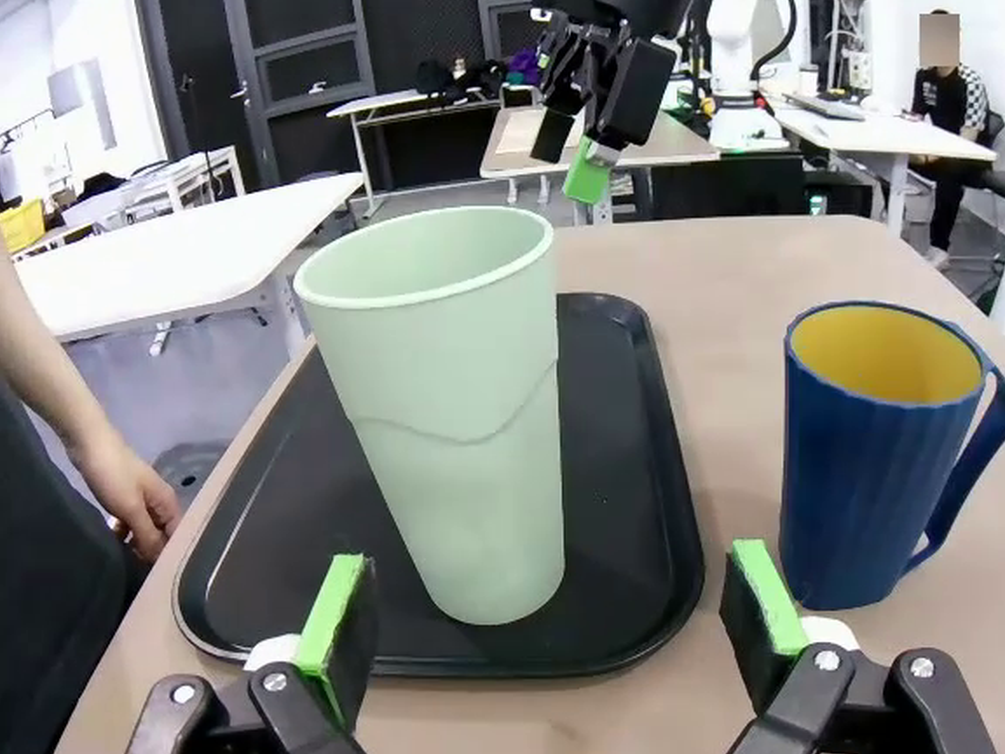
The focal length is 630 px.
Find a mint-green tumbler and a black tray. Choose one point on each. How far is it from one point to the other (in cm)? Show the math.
Mint-green tumbler: pixel (430, 306), depth ~ 16.6 cm
Black tray: pixel (300, 503), depth ~ 34.1 cm
Difference across the image ~ 14.2 cm
Depth difference = 34.1 - 16.6 = 17.5 cm
Distance = sqrt(difference across the image**2 + depth difference**2) = sqrt(14.2**2 + 17.5**2) = 22.5 cm
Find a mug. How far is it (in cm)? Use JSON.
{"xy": [887, 381], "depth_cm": 24.1}
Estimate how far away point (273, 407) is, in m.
0.42
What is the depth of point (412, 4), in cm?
389.3
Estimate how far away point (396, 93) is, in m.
4.22
